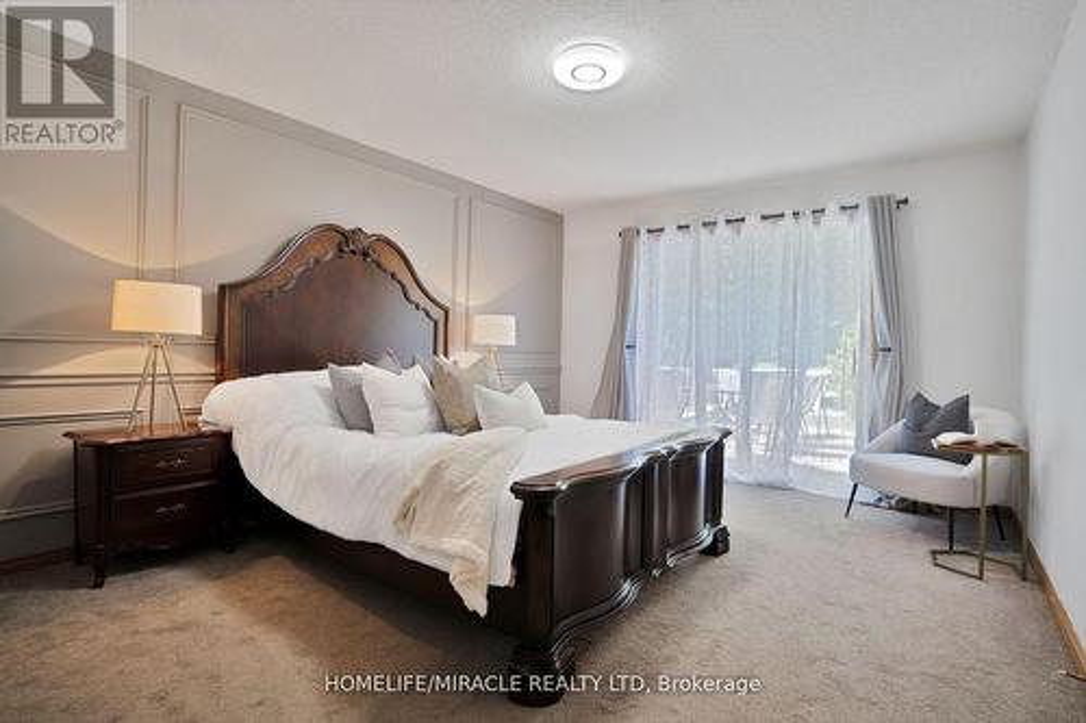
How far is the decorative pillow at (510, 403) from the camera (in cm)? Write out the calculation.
Endpoints: (476, 407), (543, 407)
Real size ~ 37.0 cm
Size in pixels = 543 - 476 = 67 px
Focal length ~ 570 px
Depth = focal length * real size / size in pixels = 570 * 37.0 / 67 = 314.8 cm
